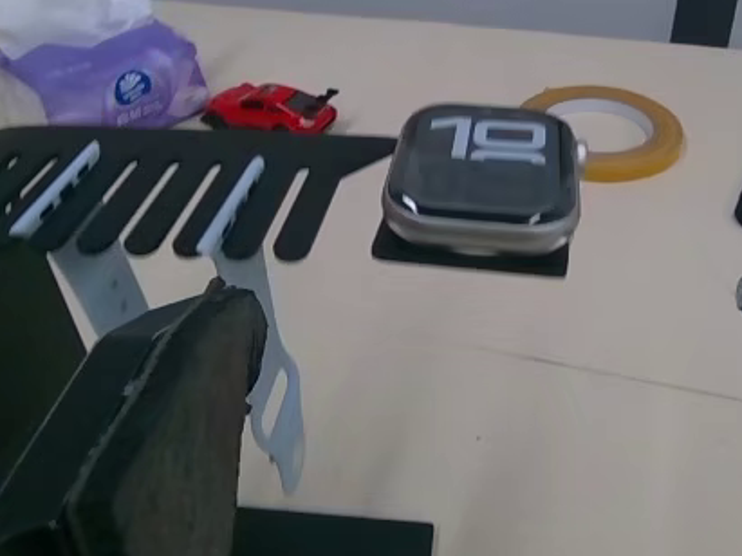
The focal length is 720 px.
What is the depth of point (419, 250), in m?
0.12
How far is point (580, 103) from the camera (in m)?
0.52
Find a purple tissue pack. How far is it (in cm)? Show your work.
Position in the image: (139, 78)
Endpoints: (2, 103), (197, 66)
Size in the image = sqrt((197 - 2)**2 + (103 - 66)**2) = 198 px
Actual size ~ 13.6 cm
Distance = focal length * actual size / size in the image = 720 * 13.6 / 198 = 49.5 cm
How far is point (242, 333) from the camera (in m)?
0.10
